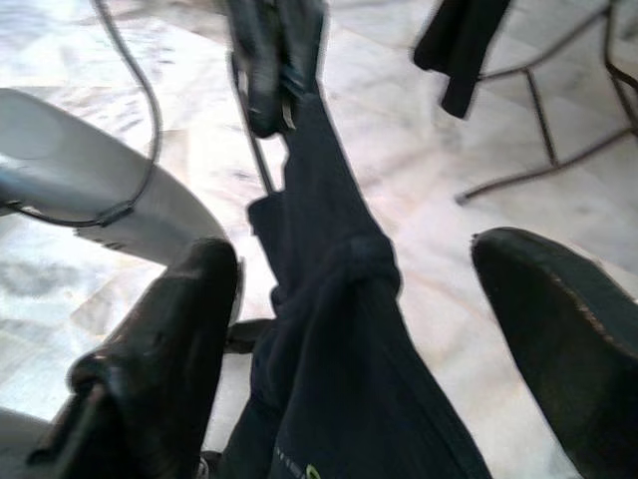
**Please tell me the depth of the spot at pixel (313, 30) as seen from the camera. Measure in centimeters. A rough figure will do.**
Roughly 21 cm from the viewpoint.

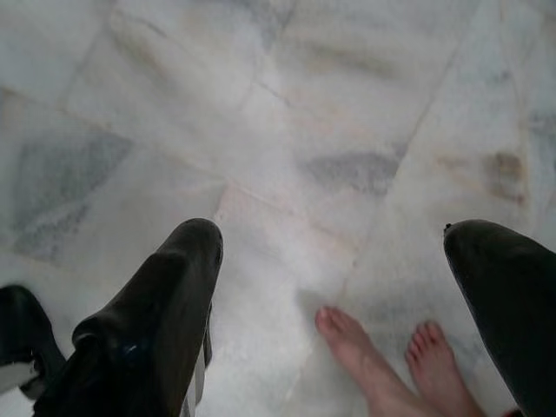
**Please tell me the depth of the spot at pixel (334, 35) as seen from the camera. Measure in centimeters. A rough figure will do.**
Roughly 70 cm from the viewpoint.

